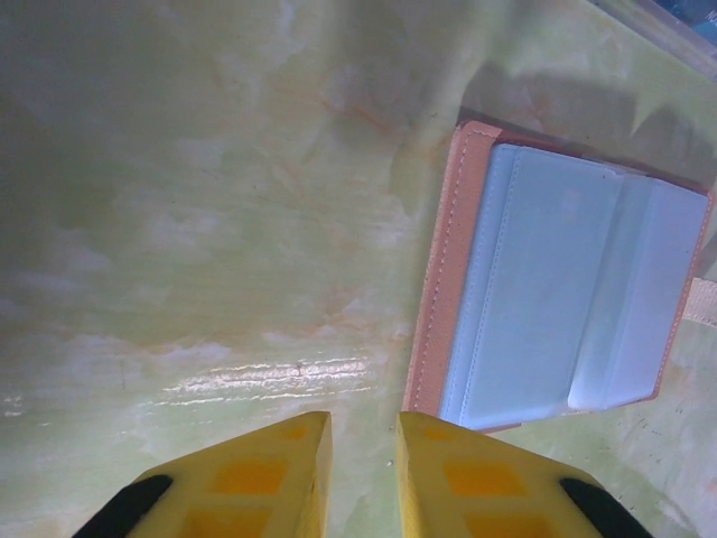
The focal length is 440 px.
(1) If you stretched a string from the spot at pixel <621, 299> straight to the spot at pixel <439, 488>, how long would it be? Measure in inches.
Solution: Around 5.7 in
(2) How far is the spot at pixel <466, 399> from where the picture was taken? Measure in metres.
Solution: Around 0.147 m
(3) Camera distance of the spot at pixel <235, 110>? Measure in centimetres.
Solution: Around 10.0 cm
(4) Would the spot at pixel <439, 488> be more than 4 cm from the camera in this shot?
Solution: Yes
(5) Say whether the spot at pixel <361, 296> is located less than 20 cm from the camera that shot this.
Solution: Yes
